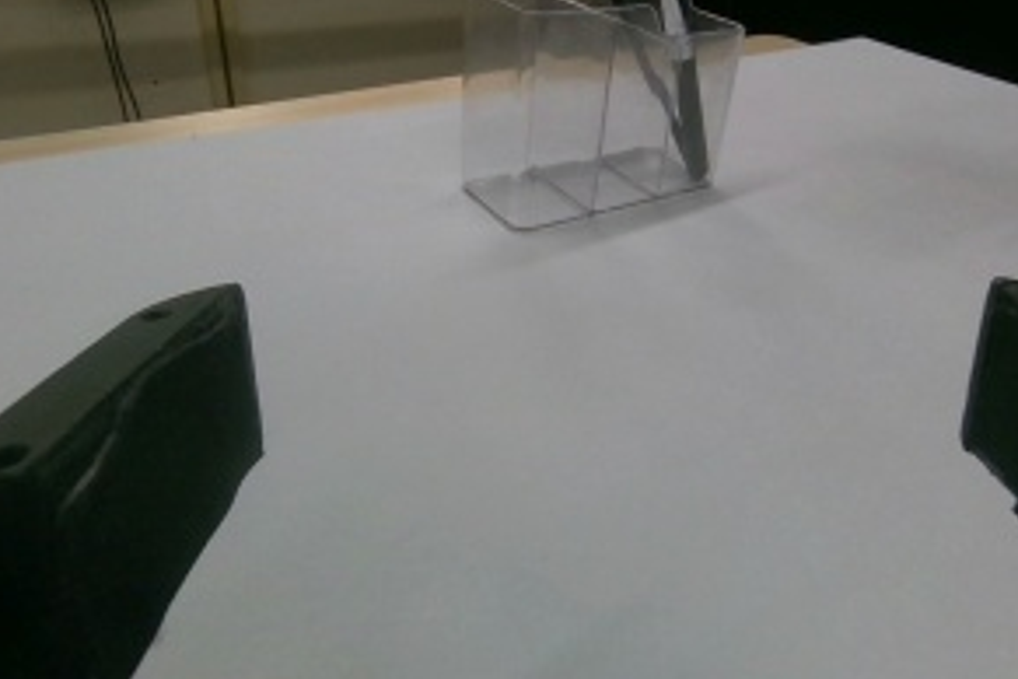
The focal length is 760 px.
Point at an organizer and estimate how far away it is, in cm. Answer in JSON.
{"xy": [592, 92], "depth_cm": 33.2}
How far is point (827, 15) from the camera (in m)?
1.349
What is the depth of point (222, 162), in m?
0.392
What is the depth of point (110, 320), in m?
0.276
